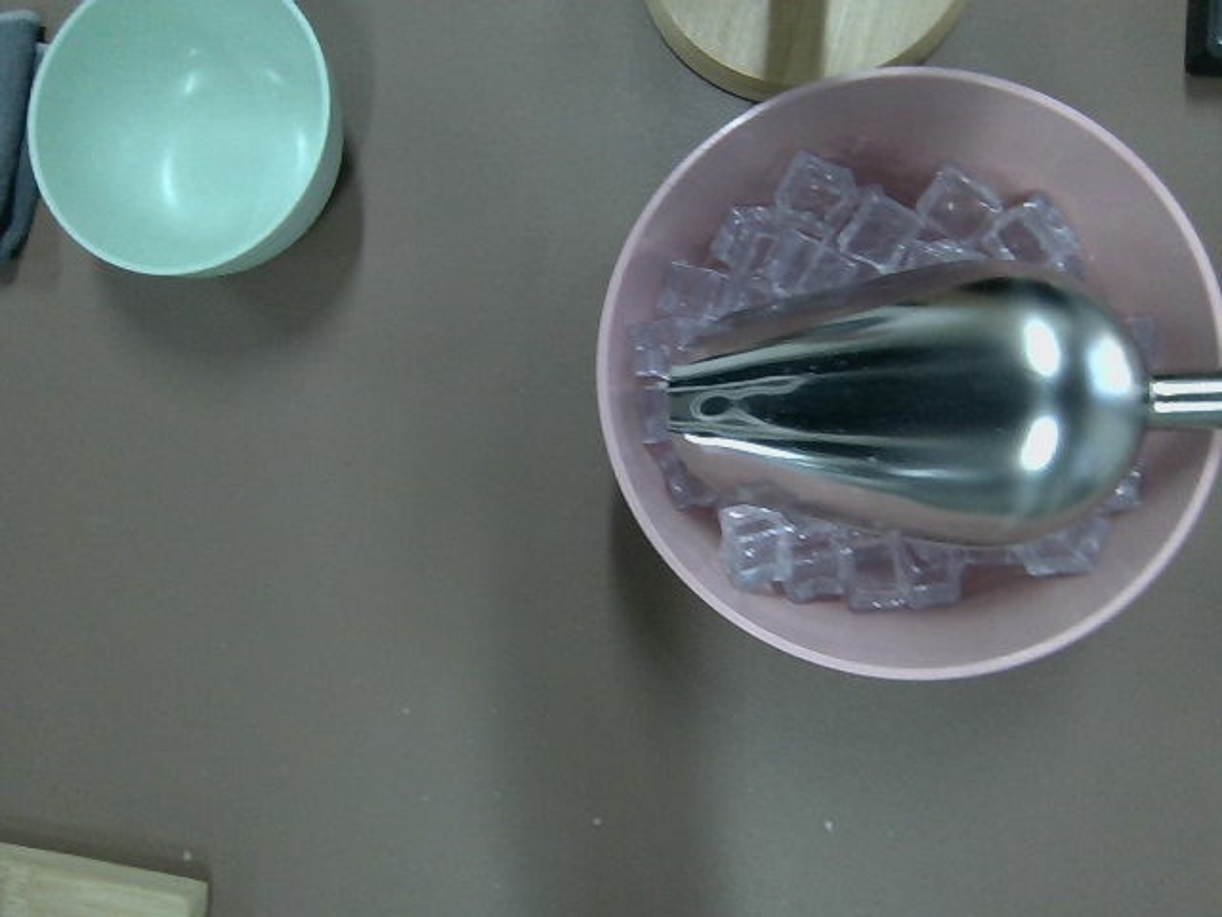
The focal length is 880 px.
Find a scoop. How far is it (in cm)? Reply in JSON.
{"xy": [974, 402], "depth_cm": 26.8}
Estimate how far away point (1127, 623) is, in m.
0.363
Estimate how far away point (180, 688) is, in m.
0.406
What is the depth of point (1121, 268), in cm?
30.6
